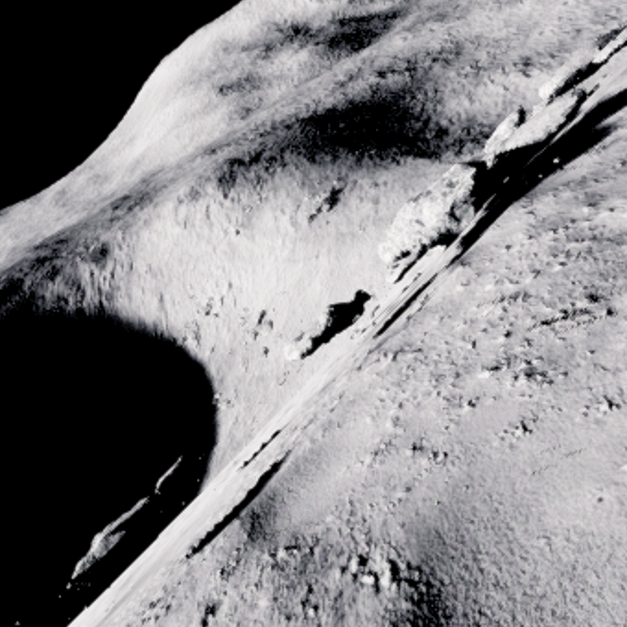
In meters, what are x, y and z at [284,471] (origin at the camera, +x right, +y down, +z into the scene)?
(-0.16, 0.96, 3.62)

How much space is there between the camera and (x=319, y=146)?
71.7 m

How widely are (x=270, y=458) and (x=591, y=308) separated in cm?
300

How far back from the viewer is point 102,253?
259 ft

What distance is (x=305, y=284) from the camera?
2178 inches

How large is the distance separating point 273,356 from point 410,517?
4959 centimetres

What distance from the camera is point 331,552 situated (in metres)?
2.64

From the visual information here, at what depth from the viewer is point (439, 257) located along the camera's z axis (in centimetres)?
910

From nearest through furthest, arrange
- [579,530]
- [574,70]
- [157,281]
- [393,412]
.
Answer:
[579,530] → [393,412] → [574,70] → [157,281]

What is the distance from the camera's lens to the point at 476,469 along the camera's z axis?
251 cm

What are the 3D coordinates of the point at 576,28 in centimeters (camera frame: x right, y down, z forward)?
(3139, -3397, 6781)

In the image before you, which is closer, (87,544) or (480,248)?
(480,248)

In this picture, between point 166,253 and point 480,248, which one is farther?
point 166,253

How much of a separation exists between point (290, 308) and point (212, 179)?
2845cm

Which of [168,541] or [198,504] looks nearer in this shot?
[168,541]

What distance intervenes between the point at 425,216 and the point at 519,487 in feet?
14.7

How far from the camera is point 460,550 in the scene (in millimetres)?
2161

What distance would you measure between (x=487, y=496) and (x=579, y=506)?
0.40 meters

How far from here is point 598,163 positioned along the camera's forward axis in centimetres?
525

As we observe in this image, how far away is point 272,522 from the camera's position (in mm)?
3178

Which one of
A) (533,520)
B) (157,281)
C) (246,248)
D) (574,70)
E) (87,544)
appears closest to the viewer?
(533,520)

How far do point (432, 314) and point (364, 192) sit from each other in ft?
183

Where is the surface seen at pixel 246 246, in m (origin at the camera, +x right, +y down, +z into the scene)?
(-7.20, -7.46, 65.36)
